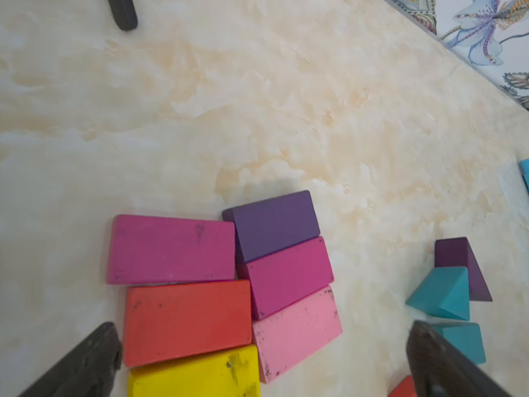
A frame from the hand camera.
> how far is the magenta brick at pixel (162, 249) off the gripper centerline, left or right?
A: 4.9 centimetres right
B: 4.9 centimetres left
B
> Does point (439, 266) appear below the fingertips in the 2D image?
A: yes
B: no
B
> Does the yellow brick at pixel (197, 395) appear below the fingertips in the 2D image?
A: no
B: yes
B
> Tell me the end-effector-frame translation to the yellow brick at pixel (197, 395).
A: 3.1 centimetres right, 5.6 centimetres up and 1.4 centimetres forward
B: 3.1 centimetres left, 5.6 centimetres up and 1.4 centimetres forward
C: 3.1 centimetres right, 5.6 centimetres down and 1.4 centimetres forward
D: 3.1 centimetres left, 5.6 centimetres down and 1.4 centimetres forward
D
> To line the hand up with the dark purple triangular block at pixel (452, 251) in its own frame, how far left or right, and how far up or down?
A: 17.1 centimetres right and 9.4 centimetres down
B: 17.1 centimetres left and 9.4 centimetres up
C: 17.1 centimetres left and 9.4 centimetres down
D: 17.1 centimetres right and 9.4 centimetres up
A
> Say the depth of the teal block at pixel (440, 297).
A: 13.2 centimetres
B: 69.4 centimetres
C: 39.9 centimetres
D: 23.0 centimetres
D
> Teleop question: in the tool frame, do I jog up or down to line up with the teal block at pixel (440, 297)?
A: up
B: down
B
